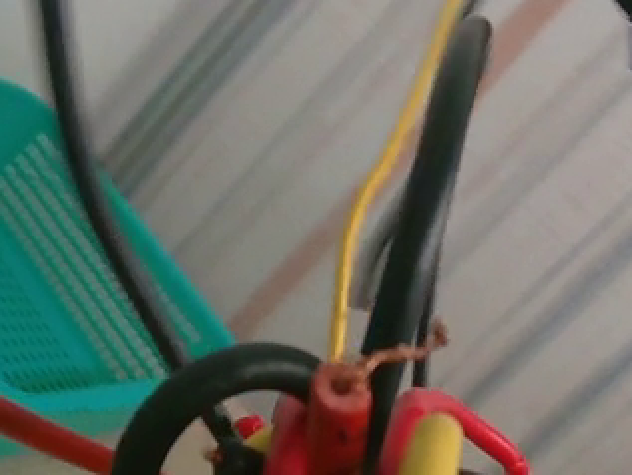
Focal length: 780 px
> Camera-to-point at (541, 76) range?
A: 763mm B: 397mm C: 1467mm D: 206mm
A: 763mm
> What is the distance between the camera and the point at (555, 100)?
A: 249mm B: 361mm C: 757mm D: 523mm
C: 757mm
> how far away is the point at (228, 184) from the point at (541, 76)
A: 360mm B: 769mm C: 527mm
A: 360mm
> Note to self: check how much farther the point at (485, 168) is from the camera than the point at (321, 470).
A: 711mm B: 1234mm
A: 711mm
> Estimate the camera's range to the point at (82, 332).
A: 1466mm B: 658mm C: 982mm D: 441mm
B: 658mm
> How far is the point at (228, 184) from where the picture was taken?
A: 1362mm B: 890mm C: 2083mm
B: 890mm
